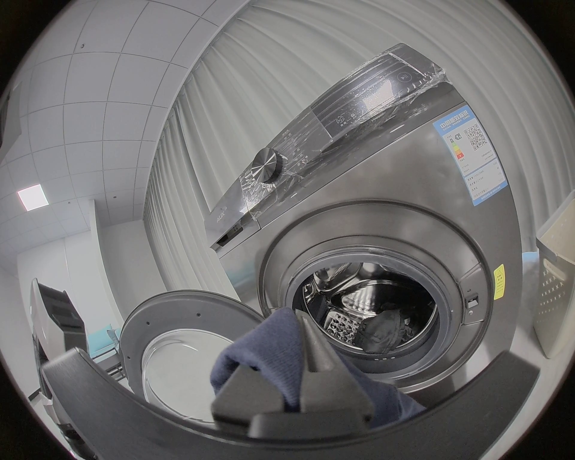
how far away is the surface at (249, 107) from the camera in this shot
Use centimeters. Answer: 85.9 cm.
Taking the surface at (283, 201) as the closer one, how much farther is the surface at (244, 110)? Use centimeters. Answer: 62.9 cm.
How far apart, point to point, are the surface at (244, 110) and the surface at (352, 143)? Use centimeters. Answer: 106.7 cm.
